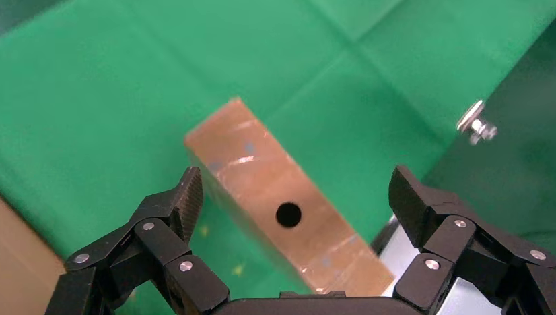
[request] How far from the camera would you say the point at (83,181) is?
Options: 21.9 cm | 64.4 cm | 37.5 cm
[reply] 37.5 cm
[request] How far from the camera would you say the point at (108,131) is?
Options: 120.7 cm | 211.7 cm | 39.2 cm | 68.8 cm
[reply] 39.2 cm
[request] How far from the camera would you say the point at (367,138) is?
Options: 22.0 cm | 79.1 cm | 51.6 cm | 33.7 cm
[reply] 51.6 cm
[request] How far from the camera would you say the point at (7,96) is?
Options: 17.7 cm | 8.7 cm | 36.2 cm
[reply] 36.2 cm
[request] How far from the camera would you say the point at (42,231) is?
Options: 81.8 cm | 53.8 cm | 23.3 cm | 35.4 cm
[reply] 35.4 cm
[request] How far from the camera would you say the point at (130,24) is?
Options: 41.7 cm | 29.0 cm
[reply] 41.7 cm
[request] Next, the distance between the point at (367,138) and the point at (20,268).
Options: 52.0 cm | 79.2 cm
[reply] 52.0 cm
